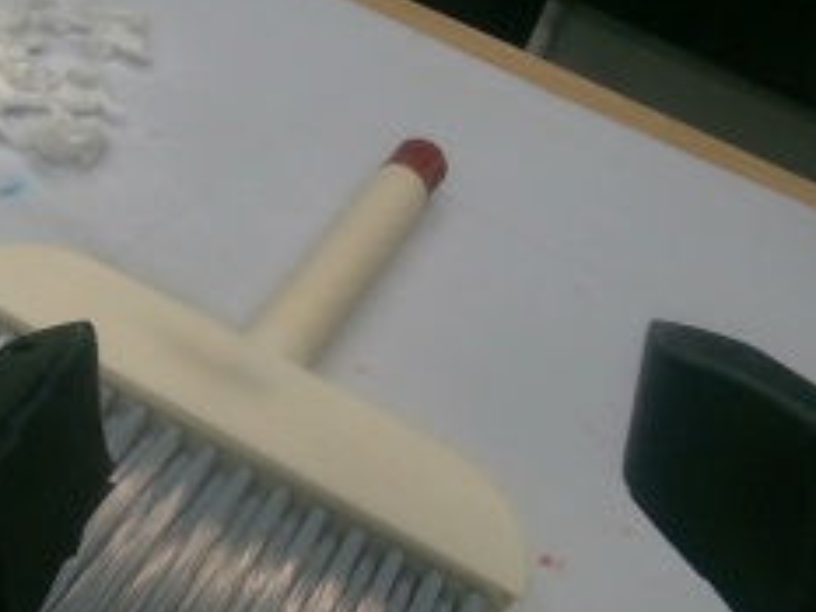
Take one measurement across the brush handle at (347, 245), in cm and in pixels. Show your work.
True size ~ 2.2 cm
Edges: (329, 231), (378, 270)
Size in pixels = sqrt((378 - 329)**2 + (270 - 231)**2) = 63 px
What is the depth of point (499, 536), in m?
0.179
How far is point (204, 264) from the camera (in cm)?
25.0
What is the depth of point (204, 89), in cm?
32.9
